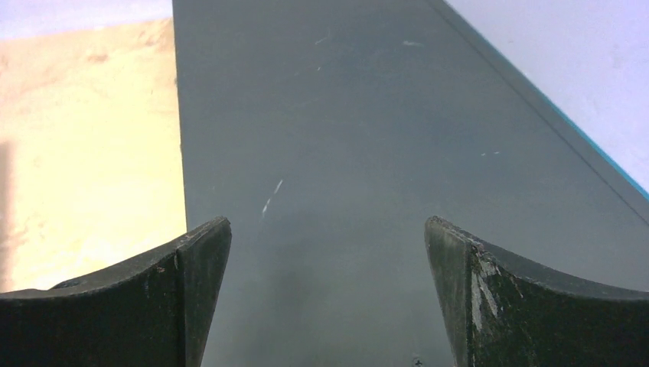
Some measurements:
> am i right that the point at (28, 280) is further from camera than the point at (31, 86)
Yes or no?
No
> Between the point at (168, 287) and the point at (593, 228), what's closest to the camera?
The point at (168, 287)
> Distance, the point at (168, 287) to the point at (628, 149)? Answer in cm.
~31.8 cm
